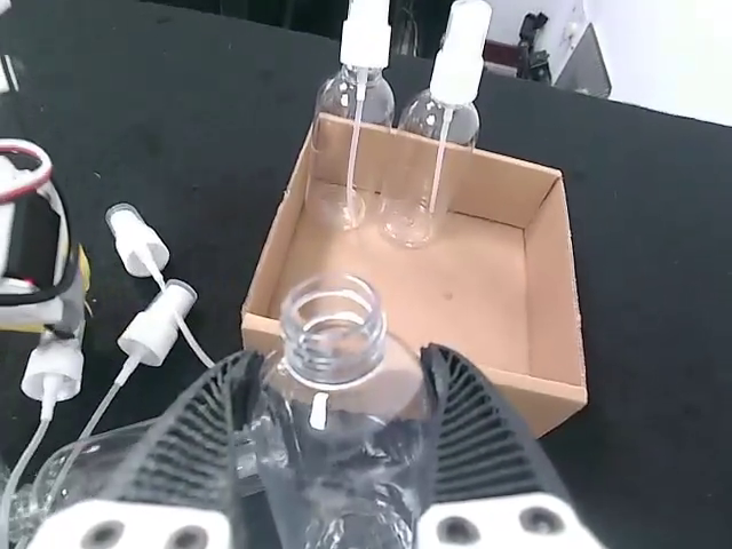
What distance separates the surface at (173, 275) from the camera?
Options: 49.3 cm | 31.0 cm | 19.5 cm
31.0 cm
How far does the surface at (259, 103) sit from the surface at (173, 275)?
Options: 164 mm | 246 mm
164 mm
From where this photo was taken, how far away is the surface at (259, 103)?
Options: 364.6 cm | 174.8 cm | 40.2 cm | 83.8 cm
40.2 cm
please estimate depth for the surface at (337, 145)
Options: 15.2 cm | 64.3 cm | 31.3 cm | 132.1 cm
31.3 cm
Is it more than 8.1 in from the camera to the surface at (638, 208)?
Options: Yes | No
Yes
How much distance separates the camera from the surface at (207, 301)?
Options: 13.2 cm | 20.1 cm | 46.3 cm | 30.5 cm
30.5 cm
